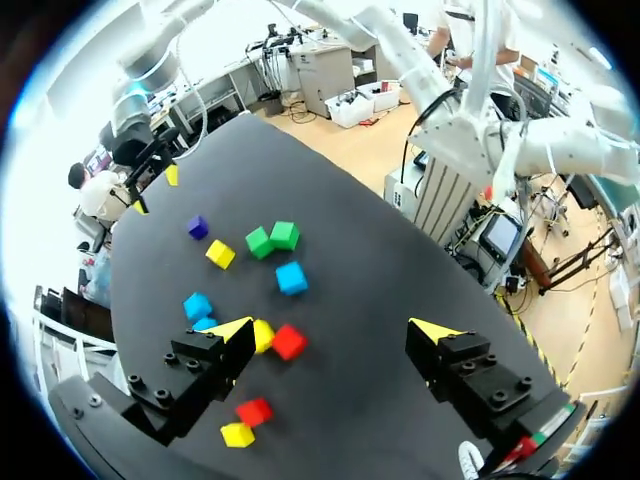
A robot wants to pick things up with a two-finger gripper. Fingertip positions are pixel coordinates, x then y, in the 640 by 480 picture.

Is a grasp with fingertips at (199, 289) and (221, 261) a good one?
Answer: No

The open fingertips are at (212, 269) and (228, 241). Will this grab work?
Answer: Yes

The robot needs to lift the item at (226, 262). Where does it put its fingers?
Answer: [[213, 273], [233, 240]]

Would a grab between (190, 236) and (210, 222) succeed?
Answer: Yes

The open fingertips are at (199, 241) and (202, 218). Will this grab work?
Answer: Yes

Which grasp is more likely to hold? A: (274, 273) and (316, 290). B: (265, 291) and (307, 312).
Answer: A

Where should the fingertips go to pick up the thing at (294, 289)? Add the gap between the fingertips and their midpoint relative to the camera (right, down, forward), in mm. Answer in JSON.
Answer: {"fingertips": [[277, 289], [312, 273]], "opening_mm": 55, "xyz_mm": [-48, 50, 284]}

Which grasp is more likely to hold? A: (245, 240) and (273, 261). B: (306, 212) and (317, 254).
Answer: A

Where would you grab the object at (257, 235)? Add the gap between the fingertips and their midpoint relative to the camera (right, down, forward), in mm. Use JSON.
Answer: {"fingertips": [[276, 220], [279, 263]], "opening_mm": 78, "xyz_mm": [-80, -7, 319]}

